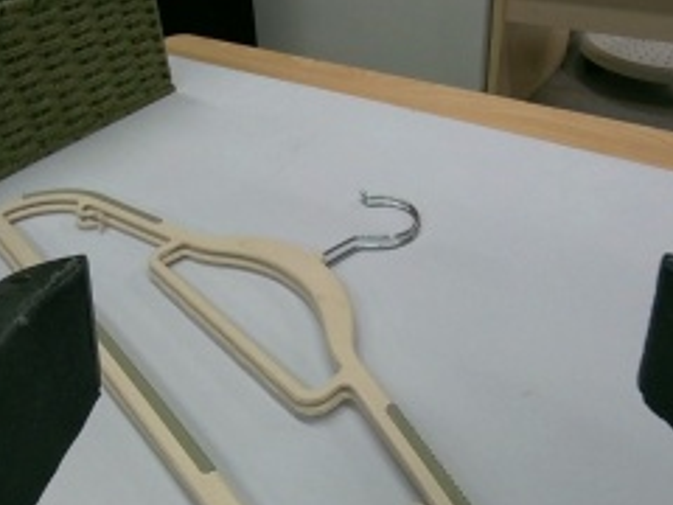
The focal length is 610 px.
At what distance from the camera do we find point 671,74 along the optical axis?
66.69 inches

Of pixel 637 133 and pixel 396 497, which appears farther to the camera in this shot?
pixel 637 133

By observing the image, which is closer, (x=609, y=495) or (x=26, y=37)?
(x=609, y=495)

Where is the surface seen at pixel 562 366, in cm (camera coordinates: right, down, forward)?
(10.4, 5.2, 28.7)

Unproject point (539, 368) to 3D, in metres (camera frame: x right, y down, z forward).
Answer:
(0.094, 0.054, 0.286)

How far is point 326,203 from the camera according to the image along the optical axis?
405mm

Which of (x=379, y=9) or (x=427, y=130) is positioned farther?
(x=379, y=9)

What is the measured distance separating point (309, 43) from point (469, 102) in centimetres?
139.2

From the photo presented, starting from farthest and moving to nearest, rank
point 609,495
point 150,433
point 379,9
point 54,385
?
point 379,9, point 150,433, point 609,495, point 54,385

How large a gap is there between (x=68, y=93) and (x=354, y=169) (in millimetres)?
244

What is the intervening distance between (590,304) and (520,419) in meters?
0.085

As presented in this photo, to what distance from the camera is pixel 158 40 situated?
536 millimetres

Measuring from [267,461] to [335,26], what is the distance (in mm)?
1661

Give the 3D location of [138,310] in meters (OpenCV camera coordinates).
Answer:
(-0.110, 0.032, 0.336)

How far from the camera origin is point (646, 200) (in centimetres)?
38.1

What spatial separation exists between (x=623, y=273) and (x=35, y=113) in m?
0.429

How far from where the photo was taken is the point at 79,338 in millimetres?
86

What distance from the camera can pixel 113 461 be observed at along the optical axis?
261mm

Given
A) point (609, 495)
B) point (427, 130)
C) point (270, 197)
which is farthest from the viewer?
point (427, 130)

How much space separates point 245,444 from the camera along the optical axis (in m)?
0.264

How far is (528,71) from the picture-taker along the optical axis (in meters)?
1.743

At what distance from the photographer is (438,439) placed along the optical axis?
260mm

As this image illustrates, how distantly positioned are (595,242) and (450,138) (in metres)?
0.146
